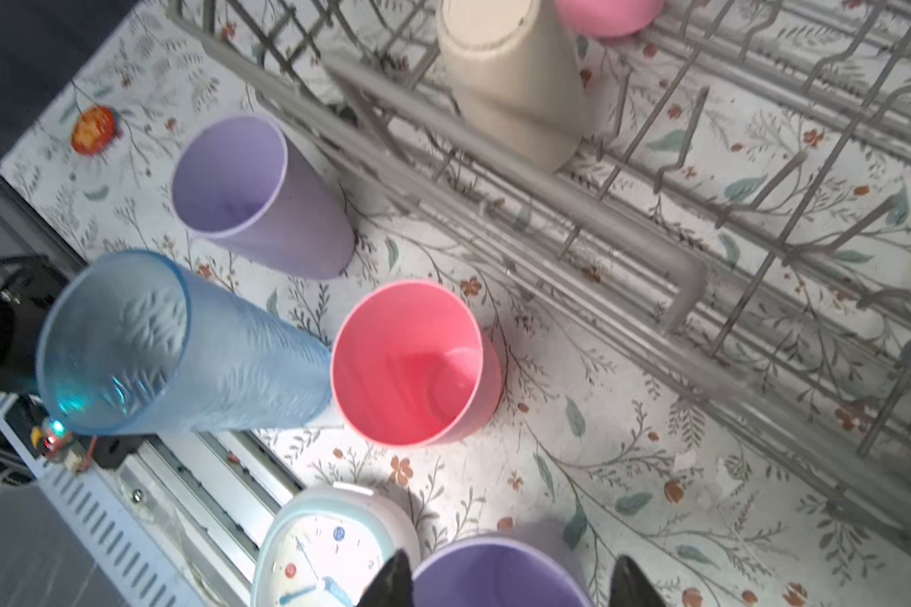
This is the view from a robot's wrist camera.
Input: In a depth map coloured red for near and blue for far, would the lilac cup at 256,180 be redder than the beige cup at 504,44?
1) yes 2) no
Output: 2)
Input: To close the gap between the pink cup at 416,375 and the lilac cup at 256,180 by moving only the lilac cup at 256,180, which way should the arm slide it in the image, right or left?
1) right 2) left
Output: 1)
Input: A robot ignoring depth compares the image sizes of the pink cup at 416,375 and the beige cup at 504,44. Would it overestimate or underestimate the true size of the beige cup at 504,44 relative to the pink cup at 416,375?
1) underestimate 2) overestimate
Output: 2)
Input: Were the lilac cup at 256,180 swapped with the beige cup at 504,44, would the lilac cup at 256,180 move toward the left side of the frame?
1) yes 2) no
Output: 2)
